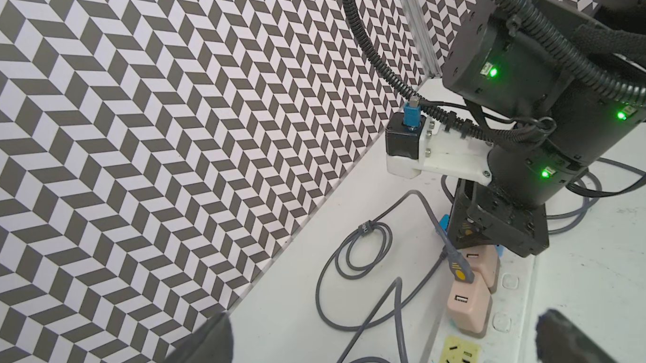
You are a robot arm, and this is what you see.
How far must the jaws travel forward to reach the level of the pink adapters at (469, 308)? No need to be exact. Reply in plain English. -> 5 in forward.
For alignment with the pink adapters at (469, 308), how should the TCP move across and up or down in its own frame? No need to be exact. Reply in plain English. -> Go 4 in to the right and 7 in down.
